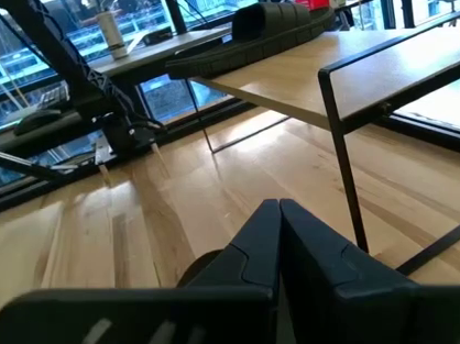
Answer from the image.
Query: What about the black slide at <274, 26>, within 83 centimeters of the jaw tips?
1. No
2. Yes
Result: 2.
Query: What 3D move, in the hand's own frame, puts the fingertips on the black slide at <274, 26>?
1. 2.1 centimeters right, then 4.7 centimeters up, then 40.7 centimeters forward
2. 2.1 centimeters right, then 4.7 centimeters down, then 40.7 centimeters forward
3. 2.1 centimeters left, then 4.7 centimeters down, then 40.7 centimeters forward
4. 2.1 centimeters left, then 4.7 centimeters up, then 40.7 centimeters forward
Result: 1.
